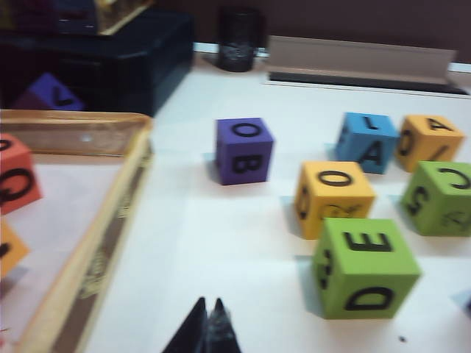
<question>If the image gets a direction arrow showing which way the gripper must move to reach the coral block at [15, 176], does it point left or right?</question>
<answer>left</answer>
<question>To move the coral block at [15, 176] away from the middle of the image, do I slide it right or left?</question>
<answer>left</answer>
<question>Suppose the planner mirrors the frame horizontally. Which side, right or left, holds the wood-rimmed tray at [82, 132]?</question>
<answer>right</answer>
